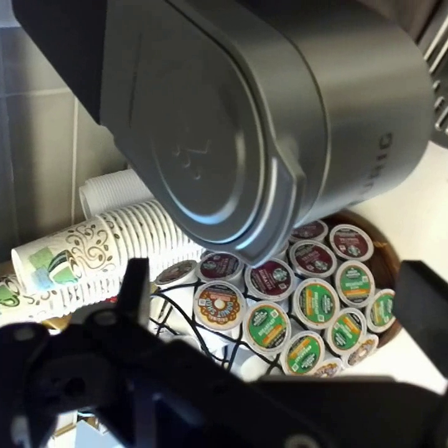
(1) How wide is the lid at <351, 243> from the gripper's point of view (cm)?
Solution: 5.2 centimetres
